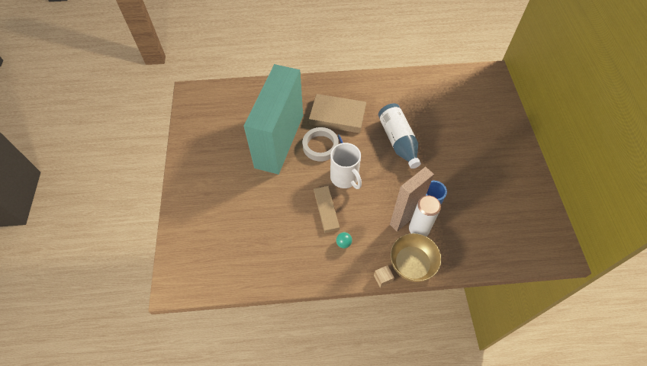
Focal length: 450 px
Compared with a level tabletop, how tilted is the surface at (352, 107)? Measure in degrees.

~0°

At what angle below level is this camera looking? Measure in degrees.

~59°

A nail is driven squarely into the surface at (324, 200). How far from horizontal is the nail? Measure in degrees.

~90°

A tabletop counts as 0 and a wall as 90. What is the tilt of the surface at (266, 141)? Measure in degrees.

~90°

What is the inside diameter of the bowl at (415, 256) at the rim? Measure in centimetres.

~12 cm

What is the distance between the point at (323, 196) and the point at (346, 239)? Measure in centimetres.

~15 cm

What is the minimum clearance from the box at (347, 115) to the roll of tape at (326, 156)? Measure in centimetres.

~2 cm

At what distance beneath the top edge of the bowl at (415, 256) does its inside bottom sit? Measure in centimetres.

~4 cm

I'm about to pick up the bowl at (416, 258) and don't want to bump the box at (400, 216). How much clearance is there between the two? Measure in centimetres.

~3 cm

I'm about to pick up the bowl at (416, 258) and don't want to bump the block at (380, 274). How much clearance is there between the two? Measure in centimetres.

~1 cm

